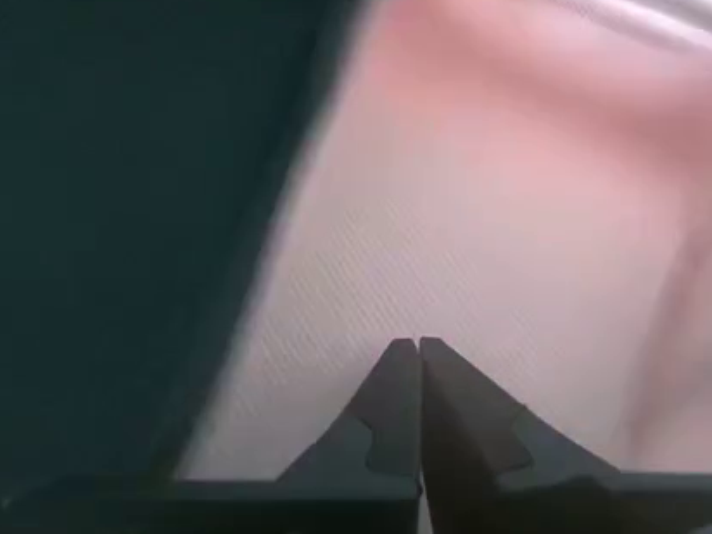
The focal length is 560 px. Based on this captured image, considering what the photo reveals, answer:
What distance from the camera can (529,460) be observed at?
2.41 inches

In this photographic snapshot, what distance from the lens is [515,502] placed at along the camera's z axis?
2.13 inches

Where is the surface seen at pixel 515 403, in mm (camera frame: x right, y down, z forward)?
(22, 19, 77)

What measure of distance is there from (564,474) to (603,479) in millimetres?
22

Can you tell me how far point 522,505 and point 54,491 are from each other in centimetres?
3.9

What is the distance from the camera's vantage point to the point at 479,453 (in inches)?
2.52

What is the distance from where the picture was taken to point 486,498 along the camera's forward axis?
0.06m

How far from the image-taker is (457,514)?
7.4 centimetres

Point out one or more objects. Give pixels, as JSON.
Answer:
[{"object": "pink slide", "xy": [512, 242]}]

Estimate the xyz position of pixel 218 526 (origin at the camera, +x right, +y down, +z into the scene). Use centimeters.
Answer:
(-0.9, 1.7, 3.6)

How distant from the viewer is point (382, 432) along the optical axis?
0.222 feet

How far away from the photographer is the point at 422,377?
8.8 cm

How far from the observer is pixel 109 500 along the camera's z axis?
0.116ft

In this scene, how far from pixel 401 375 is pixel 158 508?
0.05 meters
